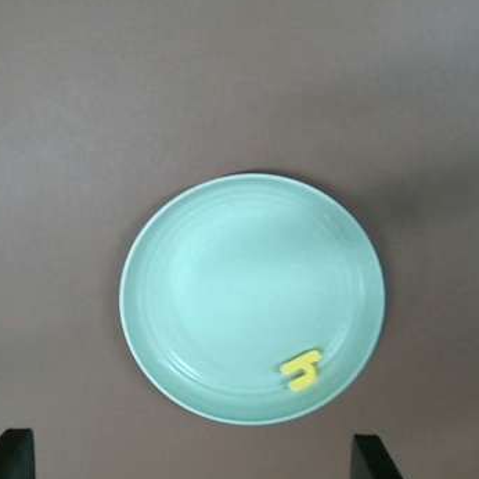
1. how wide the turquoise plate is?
19.9 centimetres
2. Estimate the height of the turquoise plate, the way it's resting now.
2.3 centimetres
